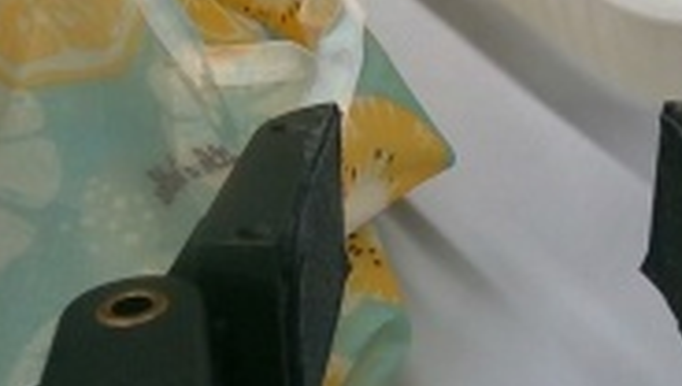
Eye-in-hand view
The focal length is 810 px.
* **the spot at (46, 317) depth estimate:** 10.0 cm
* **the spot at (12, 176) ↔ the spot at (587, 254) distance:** 10.5 cm
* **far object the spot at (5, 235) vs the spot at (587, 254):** The spot at (587, 254)
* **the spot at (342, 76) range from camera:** 12.3 cm
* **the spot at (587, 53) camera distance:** 17.1 cm
